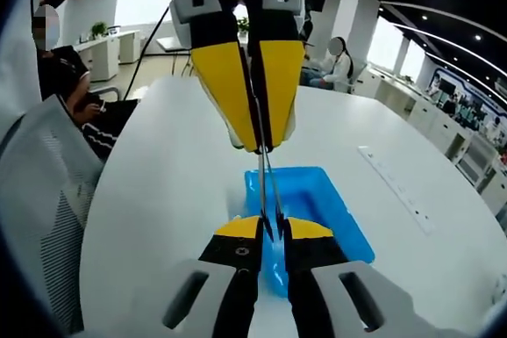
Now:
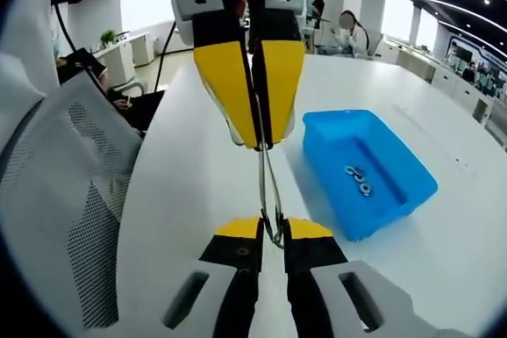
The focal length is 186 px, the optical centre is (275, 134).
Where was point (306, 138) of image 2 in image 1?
[247, 193]
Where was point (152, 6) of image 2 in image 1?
[144, 6]
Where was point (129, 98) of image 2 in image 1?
[104, 103]
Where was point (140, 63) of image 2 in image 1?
[125, 61]
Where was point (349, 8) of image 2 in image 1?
[339, 34]
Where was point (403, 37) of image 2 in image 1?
[387, 66]
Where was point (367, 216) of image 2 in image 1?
hidden
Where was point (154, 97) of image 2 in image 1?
[128, 105]
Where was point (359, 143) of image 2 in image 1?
[306, 198]
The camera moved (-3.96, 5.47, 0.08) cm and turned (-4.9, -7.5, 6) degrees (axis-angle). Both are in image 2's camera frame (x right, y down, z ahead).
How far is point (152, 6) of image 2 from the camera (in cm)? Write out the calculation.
Same point in image 1: (144, 6)
Lens distortion: too large to triangulate
Estimated depth ≈ 274.8 cm
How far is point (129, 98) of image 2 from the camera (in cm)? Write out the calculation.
Same point in image 1: (104, 103)
Lens distortion: too large to triangulate
Estimated depth ≈ 74.7 cm
